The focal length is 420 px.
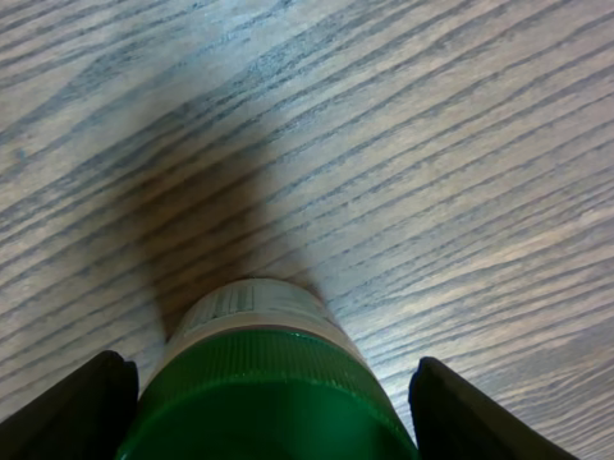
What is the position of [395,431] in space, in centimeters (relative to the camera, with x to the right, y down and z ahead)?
(1.7, 4.0, 8.3)

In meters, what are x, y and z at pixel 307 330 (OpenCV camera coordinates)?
(0.000, 0.025, 0.105)

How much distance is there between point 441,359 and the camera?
18.2 cm

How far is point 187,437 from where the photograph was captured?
73 millimetres

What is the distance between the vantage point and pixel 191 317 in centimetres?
13.3

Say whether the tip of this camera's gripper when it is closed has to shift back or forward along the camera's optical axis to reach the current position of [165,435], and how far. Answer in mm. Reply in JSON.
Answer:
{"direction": "back", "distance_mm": 22}

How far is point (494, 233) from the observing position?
172 millimetres

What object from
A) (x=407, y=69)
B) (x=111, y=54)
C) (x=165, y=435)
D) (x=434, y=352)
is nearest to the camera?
(x=165, y=435)

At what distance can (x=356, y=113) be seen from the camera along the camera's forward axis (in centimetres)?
14.9

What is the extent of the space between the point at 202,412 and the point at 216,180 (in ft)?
0.289

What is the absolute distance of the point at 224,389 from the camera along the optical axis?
75mm

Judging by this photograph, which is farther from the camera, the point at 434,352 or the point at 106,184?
the point at 434,352

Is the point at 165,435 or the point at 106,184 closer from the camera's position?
the point at 165,435

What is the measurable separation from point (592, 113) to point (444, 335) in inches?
4.07

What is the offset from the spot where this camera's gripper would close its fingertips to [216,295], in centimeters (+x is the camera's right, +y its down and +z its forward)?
(-2.1, -1.1, 4.6)

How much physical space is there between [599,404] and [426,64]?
6.95 inches

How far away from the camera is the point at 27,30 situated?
122mm

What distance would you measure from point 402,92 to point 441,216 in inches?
1.95

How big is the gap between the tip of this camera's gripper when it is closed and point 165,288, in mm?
71

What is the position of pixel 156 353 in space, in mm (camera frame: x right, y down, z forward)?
(-58, 48, 155)

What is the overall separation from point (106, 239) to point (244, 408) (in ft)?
0.309

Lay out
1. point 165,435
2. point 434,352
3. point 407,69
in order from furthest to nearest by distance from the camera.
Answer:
point 434,352
point 407,69
point 165,435

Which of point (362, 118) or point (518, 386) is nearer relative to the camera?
point (362, 118)

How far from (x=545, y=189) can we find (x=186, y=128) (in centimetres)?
14.0

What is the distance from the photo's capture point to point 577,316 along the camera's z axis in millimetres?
190

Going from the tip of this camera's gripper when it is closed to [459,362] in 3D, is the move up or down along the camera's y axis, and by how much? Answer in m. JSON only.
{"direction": "down", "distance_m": 0.023}

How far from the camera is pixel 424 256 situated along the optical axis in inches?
6.62
